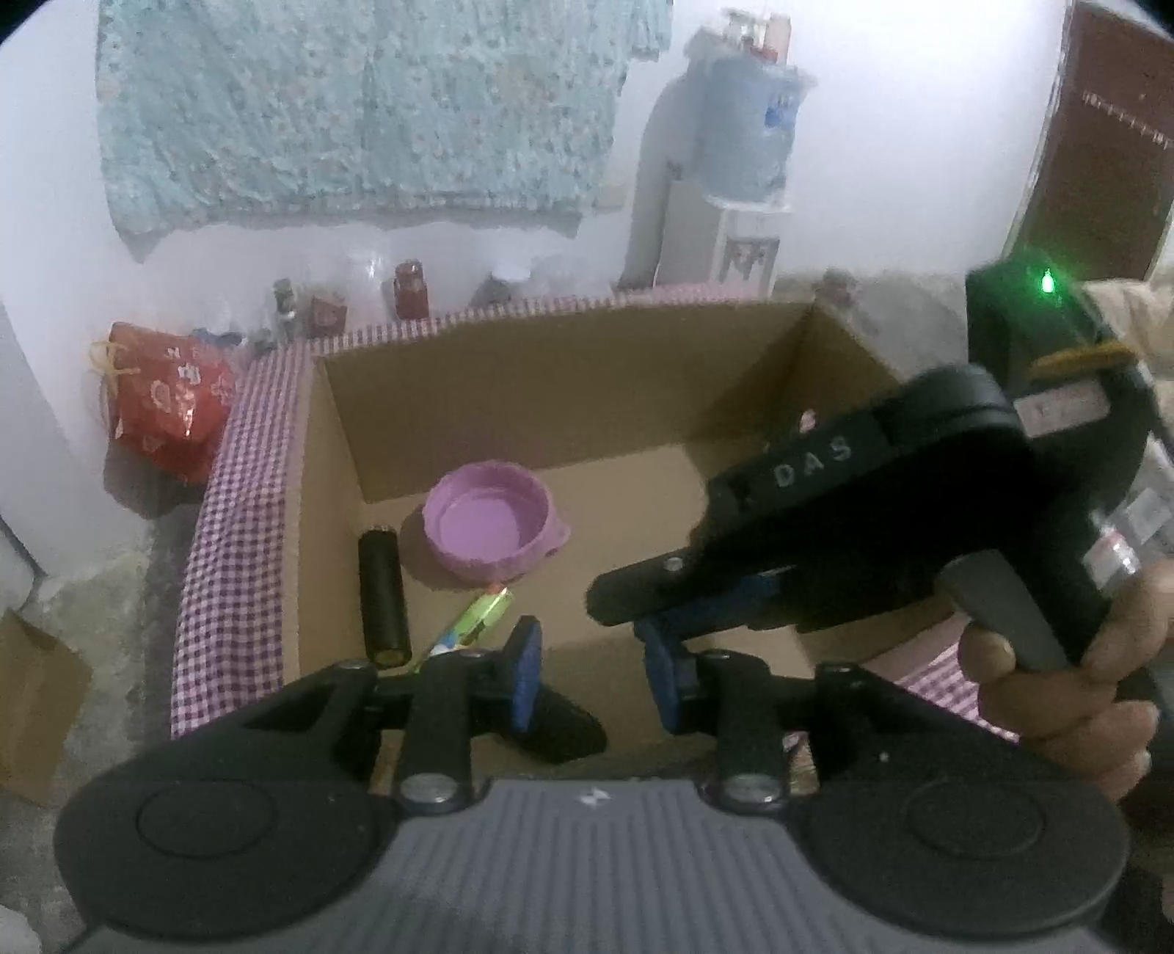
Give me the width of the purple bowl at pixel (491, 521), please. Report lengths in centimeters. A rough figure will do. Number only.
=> 7
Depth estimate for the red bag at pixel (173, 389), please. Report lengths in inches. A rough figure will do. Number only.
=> 28
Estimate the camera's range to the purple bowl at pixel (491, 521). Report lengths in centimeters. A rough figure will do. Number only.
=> 32
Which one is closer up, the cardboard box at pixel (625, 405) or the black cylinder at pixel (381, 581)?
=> black cylinder
